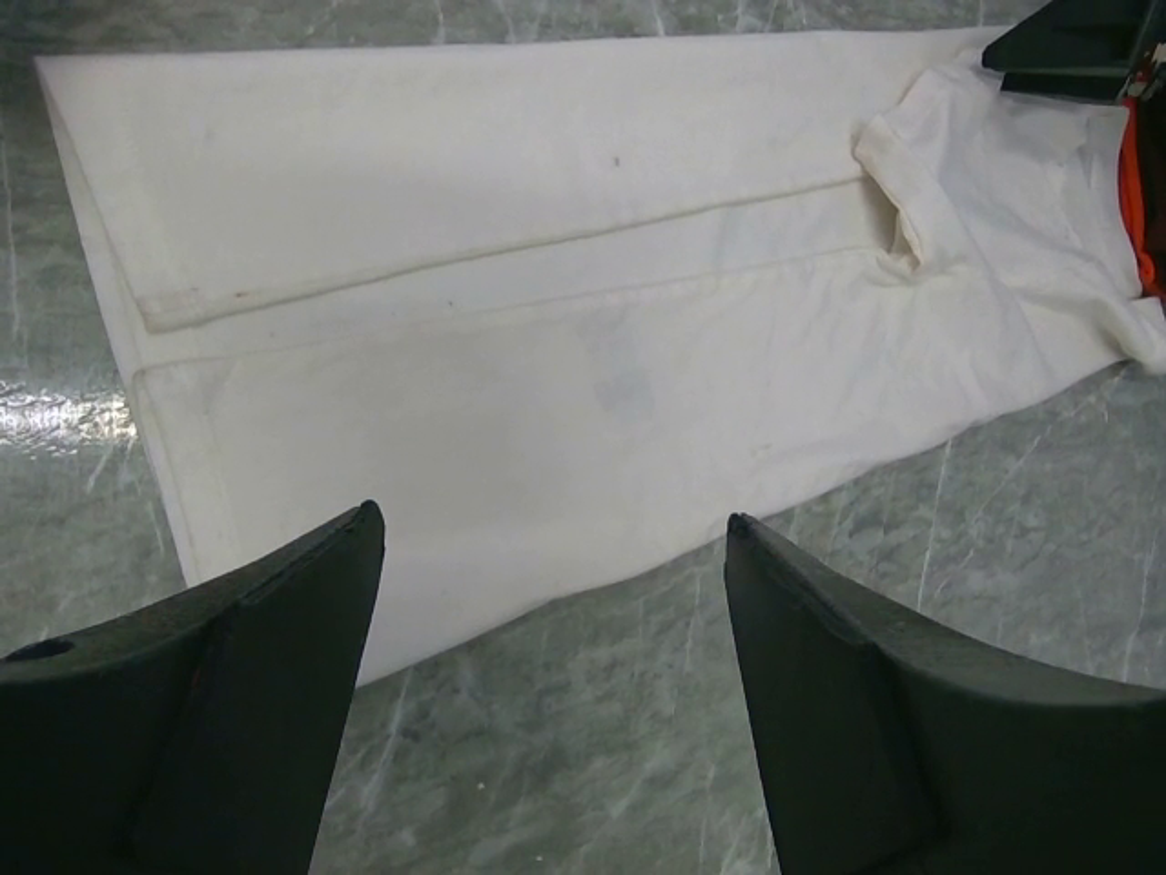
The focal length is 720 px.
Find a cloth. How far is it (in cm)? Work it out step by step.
Position in the image: (576, 301)
Endpoints: (597, 42), (615, 578)
Size in the image = √((615 - 597)² + (578 - 42)²) = 536 px
Real size ≈ 26.7 cm
Depth = focal length · real size / size in the image = 720 · 26.7 / 536 = 35.9 cm
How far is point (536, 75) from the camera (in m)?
0.343
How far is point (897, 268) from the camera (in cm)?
42.2
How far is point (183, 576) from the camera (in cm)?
26.2
